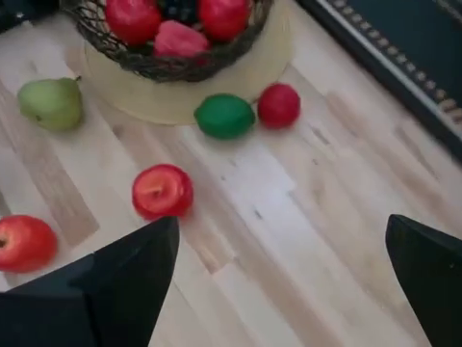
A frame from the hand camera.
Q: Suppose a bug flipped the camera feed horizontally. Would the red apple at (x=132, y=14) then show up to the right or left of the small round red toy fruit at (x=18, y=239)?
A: left
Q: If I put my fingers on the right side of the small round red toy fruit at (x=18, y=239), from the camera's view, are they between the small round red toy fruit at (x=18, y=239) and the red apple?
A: yes
